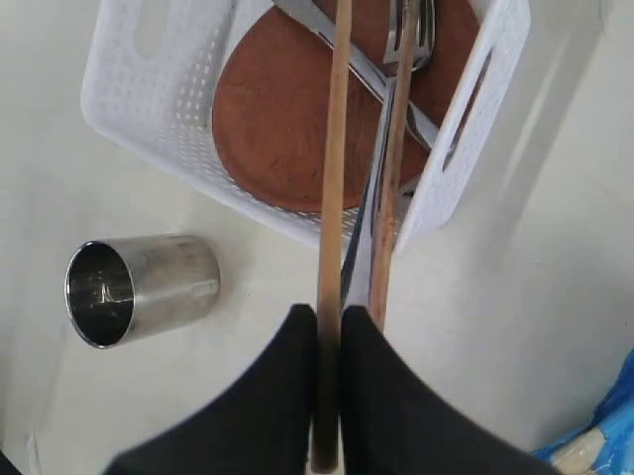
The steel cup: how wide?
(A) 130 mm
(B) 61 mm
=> B
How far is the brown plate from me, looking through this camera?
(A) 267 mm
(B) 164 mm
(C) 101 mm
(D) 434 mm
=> A
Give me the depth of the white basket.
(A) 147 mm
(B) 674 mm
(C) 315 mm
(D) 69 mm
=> C
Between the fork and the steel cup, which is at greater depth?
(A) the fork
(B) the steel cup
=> B
